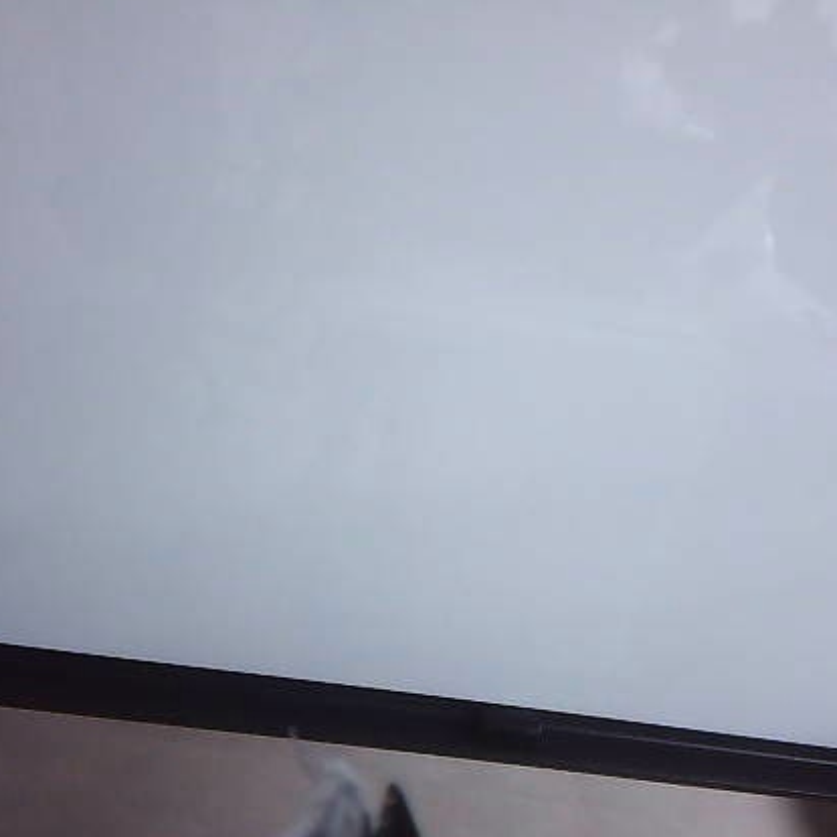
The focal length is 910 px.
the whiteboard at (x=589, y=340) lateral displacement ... 7 centimetres to the right
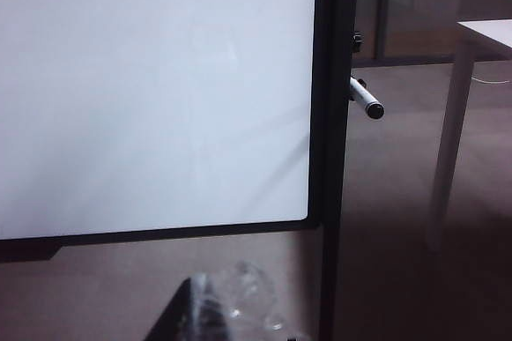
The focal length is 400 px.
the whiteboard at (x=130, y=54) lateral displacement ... 10 centimetres to the left
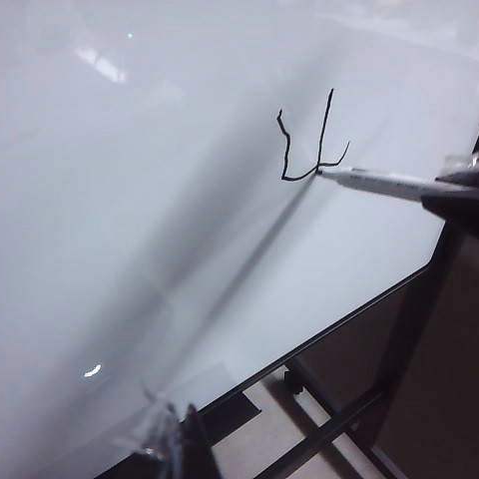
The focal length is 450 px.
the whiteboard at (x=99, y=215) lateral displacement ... 6 centimetres to the left
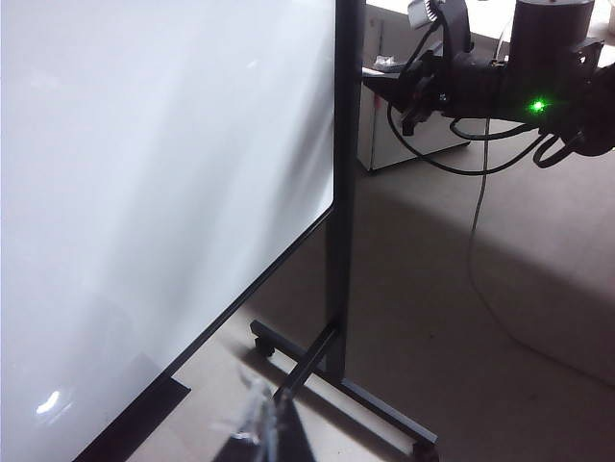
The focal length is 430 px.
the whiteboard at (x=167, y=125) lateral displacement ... 10 centimetres to the left
